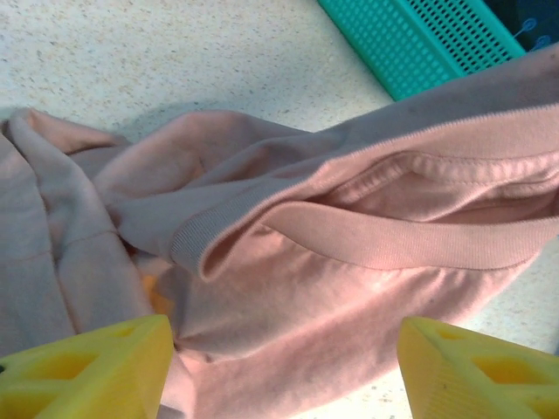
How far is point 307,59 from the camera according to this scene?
0.46 meters

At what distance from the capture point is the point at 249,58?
0.41 m

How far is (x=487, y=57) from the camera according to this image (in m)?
0.57

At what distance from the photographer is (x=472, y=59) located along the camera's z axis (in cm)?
59.0

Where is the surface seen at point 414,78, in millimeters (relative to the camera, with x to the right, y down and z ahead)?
(186, -179, 464)

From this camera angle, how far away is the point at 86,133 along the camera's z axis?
26.8 cm

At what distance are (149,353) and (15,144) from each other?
0.24 m

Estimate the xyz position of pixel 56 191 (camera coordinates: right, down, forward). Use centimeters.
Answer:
(-15.2, -1.2, 23.0)

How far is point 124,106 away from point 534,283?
0.57 meters

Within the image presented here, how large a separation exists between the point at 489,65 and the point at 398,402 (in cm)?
56.2

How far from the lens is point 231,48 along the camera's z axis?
1.330 ft

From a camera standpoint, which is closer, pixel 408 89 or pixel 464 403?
pixel 464 403

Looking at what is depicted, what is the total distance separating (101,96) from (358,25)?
375 mm

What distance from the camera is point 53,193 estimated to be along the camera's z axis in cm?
23.1

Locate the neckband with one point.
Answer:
(392, 244)

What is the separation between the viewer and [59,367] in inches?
2.78

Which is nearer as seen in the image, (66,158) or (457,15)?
(66,158)

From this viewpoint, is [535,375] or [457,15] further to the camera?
[457,15]
